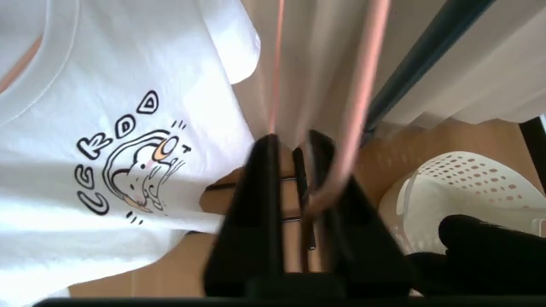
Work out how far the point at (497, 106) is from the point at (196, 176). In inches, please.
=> About 43.2 inches apart.
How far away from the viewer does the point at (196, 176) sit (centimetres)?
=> It's about 64.8 centimetres away.
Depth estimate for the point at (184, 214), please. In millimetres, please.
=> Somewhere near 523 millimetres.
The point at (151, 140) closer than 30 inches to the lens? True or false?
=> true
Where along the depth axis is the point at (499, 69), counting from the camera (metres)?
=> Maybe 0.707 metres.
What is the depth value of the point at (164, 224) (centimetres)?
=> The depth is 41.9 centimetres.
